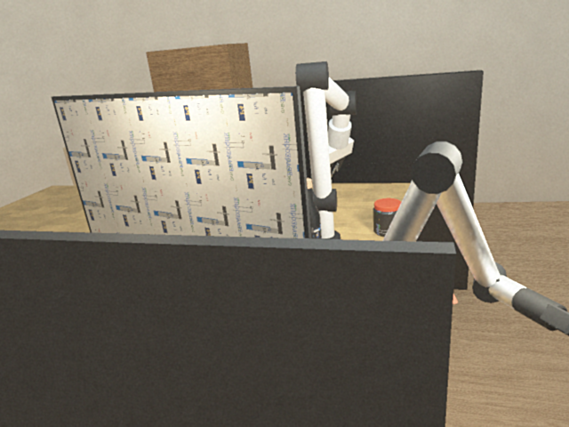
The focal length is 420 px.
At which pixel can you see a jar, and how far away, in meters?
(384, 214), 1.194 meters

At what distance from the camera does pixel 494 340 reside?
1968 millimetres

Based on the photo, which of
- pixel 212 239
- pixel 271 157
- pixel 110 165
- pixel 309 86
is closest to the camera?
pixel 212 239

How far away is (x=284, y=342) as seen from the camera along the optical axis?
41.5cm

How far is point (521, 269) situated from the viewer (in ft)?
8.224

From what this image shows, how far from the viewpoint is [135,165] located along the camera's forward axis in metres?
0.871

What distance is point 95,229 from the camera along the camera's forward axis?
1025 mm

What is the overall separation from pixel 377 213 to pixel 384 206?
2.9cm

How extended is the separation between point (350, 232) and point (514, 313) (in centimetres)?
137.0

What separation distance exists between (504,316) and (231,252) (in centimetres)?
214.1

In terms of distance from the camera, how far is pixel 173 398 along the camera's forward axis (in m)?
0.488

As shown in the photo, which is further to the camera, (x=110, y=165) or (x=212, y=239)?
(x=110, y=165)

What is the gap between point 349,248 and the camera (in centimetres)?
36.0

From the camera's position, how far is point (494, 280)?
71.7 cm

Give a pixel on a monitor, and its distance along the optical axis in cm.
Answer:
[189,161], 79.1 cm

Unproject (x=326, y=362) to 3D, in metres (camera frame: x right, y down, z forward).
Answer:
(0.041, 0.144, 0.410)

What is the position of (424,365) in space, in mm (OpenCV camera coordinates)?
(127, 137, 382)

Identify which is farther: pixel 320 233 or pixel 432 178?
pixel 320 233

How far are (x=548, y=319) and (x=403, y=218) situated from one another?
26.4 centimetres
